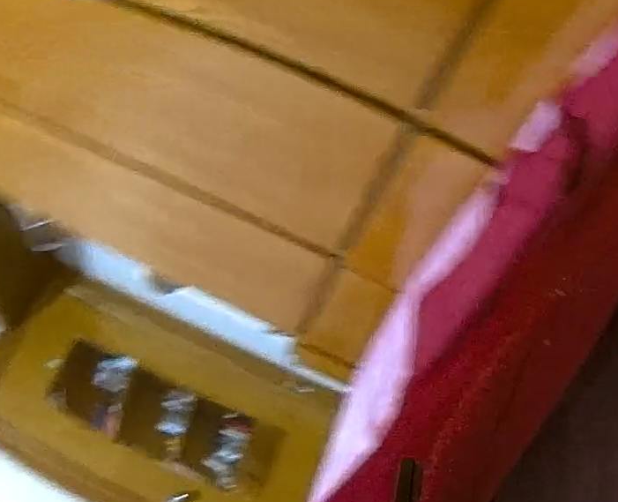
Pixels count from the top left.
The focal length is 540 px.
<question>Which is the more distant of the spot at pixel (220, 429) and the spot at pixel (396, 268)?</question>
<answer>the spot at pixel (220, 429)</answer>
<question>What's the depth of the spot at pixel (304, 396) in this frame?</question>
<answer>270 cm</answer>
<question>Looking at this photo, is the spot at pixel (222, 415) farther from the camera than the spot at pixel (268, 46)? Reply YES or NO.</question>
<answer>YES</answer>
<question>How distant is the spot at pixel (304, 396) from the spot at pixel (268, 46)?</question>
<answer>219 cm</answer>
